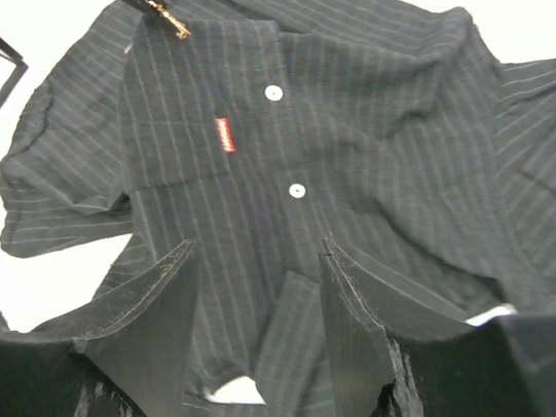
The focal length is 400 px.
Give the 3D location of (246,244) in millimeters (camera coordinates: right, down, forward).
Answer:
(-25, 29, 321)

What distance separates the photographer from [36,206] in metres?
0.387

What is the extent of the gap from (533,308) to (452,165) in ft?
0.407

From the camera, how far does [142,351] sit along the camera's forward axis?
8.5 cm

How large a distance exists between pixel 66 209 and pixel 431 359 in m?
0.401

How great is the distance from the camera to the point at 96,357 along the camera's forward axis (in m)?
0.064

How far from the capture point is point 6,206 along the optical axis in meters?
0.395

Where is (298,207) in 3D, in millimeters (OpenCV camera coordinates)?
(18, -1, 352)

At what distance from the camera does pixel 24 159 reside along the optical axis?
0.396 metres

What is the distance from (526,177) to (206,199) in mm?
257

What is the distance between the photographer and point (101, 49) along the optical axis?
423mm

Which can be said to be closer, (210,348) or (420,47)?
(210,348)

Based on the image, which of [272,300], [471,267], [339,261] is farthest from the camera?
[272,300]

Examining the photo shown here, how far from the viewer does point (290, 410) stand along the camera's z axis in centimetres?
31.5

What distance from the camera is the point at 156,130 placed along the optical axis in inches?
10.77

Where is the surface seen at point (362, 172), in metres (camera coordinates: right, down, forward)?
(0.068, -0.030, 0.326)

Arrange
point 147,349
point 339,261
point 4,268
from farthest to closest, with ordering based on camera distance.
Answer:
point 4,268 > point 339,261 > point 147,349

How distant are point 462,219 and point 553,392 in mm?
315

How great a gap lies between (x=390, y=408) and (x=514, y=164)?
328 mm

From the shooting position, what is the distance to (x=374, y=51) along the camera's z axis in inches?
13.32

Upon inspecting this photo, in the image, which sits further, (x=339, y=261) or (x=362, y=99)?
(x=362, y=99)

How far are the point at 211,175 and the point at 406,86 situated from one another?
7.01 inches
